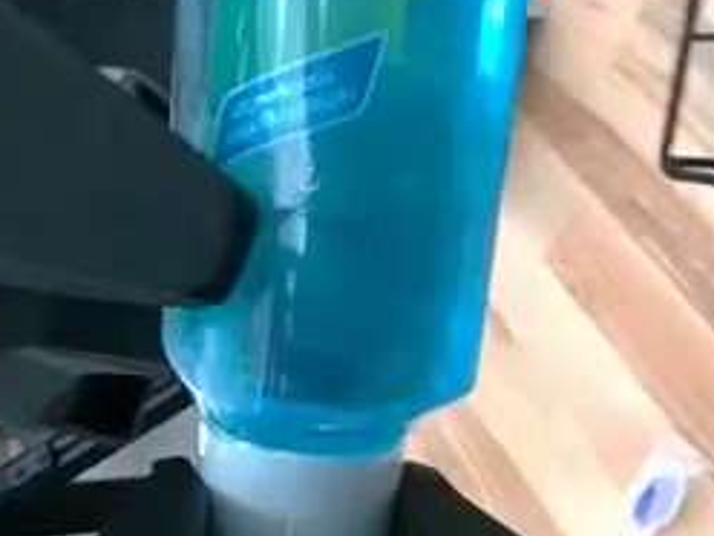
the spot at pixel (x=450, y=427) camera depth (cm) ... 55.9
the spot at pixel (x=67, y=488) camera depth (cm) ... 62.1
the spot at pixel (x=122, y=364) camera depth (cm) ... 14.5
